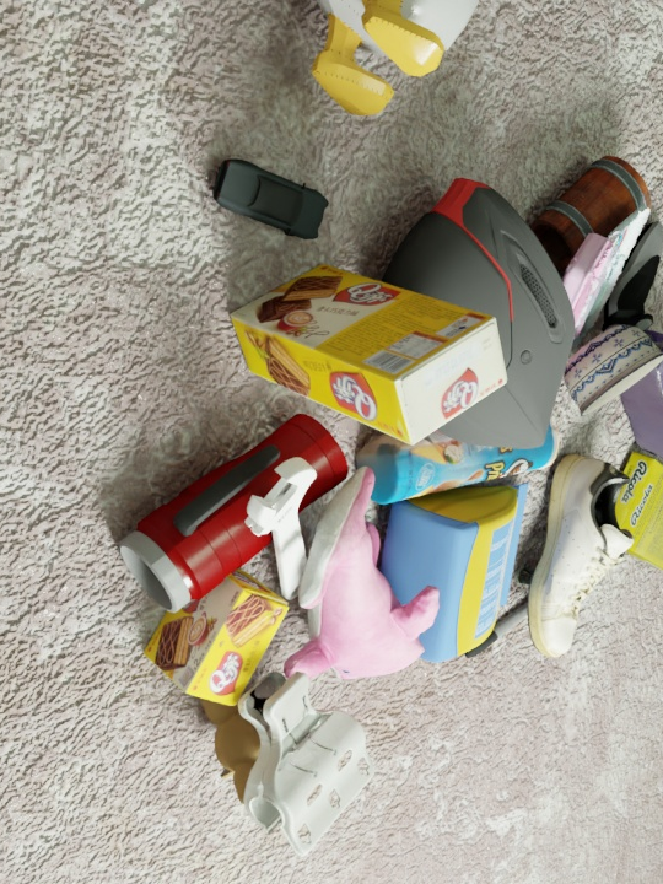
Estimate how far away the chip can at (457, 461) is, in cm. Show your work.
Edges: (374, 472), (554, 433)
Physical size parallel to the image plane ≈ 19.2 cm
Size in the image = sqrt((554 - 374)^2 + (472 - 433)^2) = 184 px
Focal length ≈ 1130 px
Distance = focal length * physical size / size in the image = 1130 * 19.2 / 184 = 117.9 cm
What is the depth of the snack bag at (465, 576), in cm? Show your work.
Edges: (450, 490), (450, 660)
Physical size parallel to the image plane ≈ 18.5 cm
Size in the image = 660 - 490 = 170 px
Distance = focal length * physical size / size in the image = 1130 * 18.5 / 170 = 123.0 cm
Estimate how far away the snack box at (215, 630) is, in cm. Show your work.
Edges: (250, 575), (181, 691)
Physical size parallel to the image plane ≈ 12.2 cm
Size in the image = sqrt((250 - 181)^2 + (691 - 575)^2) = 135 px
Distance = focal length * physical size / size in the image = 1130 * 12.2 / 135 = 102.1 cm
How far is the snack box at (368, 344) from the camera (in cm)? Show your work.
Edges: (236, 309), (491, 393)
Physical size parallel to the image plane ≈ 22.3 cm
Size in the image = sqrt((491 - 236)^2 + (393 - 309)^2) = 268 px
Distance = focal length * physical size / size in the image = 1130 * 22.3 / 268 = 94.0 cm
